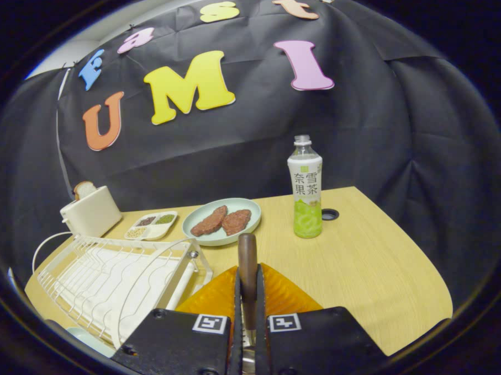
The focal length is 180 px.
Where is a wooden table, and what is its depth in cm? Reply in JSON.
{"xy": [367, 264], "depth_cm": 23.0}
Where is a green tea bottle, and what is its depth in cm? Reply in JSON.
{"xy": [306, 187], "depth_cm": 29.5}
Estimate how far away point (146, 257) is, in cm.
32.2
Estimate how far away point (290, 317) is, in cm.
6.3
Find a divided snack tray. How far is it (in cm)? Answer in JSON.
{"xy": [152, 225], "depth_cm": 46.2}
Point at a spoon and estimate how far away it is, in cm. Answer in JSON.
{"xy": [247, 261], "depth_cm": 12.4}
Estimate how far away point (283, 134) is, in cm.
55.2
